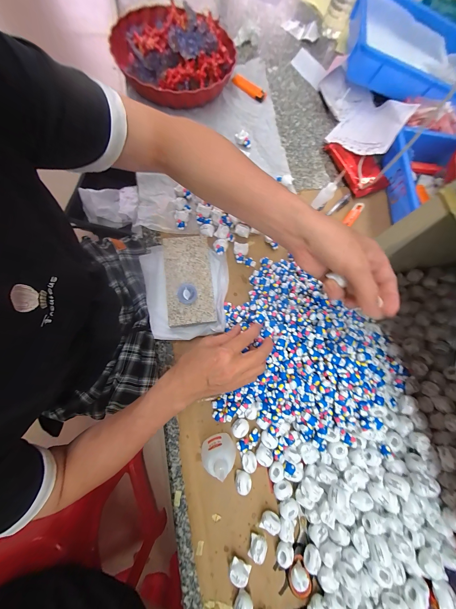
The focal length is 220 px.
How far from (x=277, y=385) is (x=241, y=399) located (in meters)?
0.060

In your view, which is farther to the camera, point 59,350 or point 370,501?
point 59,350

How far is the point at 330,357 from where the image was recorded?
0.968 ft

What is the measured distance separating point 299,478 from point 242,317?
235 mm

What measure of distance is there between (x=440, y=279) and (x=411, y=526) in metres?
0.358

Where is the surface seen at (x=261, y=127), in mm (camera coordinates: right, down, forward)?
(73, -378, 477)

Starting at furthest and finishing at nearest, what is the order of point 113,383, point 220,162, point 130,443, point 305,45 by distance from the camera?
point 305,45 → point 113,383 → point 130,443 → point 220,162

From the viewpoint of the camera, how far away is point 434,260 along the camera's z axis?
39.2 centimetres

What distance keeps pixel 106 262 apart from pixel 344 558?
0.596m

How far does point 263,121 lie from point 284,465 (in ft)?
2.090

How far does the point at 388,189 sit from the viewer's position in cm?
46.1

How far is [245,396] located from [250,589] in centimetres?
23.2

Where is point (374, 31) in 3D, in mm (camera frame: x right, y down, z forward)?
(376, -700, 570)

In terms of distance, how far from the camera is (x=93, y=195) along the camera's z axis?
0.873m

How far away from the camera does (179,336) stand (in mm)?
343

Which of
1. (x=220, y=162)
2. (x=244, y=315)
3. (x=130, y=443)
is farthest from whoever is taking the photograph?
(x=244, y=315)

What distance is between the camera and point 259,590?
288mm

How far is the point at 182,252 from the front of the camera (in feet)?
1.215

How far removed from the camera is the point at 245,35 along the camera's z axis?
1.695 ft

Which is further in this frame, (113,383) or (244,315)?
(113,383)

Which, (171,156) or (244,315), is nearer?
(171,156)

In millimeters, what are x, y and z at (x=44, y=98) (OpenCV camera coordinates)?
(-146, -164, 177)

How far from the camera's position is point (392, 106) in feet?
1.610
